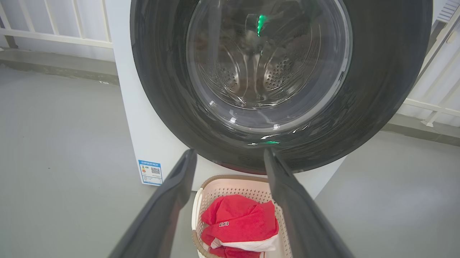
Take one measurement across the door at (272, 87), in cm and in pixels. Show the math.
Physical size ≈ 46.3 cm
Endpoints: (143, 87), (412, 87)
Size in pixels = 412 − 143 = 269 px
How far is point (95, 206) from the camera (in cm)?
51.6
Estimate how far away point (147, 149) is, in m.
0.492
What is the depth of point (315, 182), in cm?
52.4
